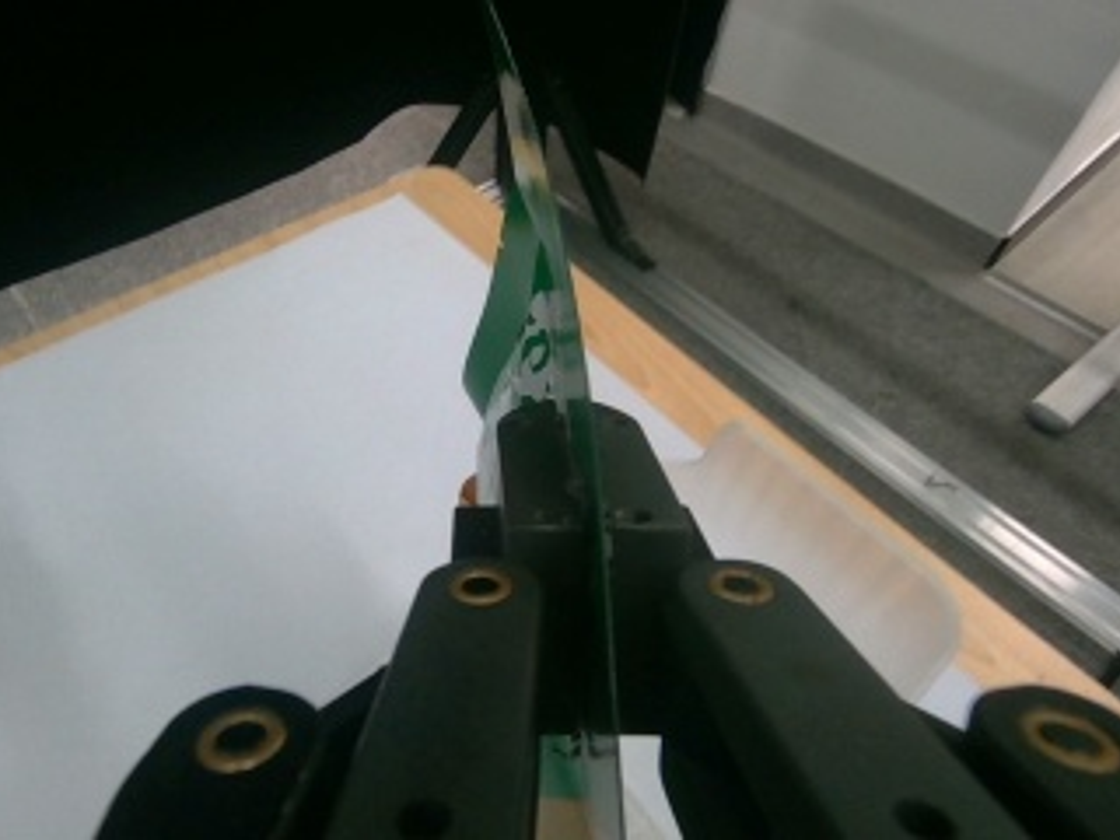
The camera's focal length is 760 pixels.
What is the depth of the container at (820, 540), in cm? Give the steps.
Physical size ≈ 13.6 cm
Edges: (697, 460), (955, 658)
Size in pixels = sqrt((955 - 697)^2 + (658 - 460)^2) = 325 px
Depth = focal length * physical size / size in pixels = 760 * 13.6 / 325 = 31.8 cm
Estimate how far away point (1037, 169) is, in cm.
141.0
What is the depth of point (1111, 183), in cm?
175.4
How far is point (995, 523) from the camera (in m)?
1.195
